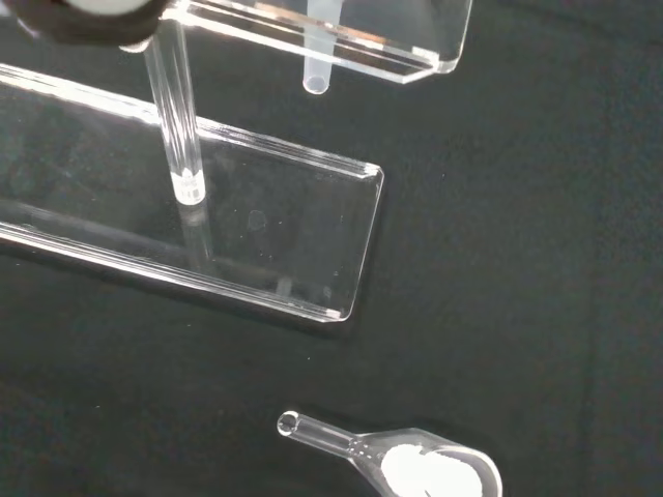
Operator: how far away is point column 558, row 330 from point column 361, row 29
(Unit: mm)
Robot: It's about 232 mm.
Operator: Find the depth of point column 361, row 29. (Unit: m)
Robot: Approximately 0.167 m.
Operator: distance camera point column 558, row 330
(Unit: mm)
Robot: 342 mm from the camera.
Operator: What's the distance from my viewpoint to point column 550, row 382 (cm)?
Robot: I'd say 33.0 cm.
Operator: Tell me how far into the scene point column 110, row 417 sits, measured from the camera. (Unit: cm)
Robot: Estimated at 29.5 cm.
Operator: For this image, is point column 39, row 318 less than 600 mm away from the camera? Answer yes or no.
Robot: Yes.
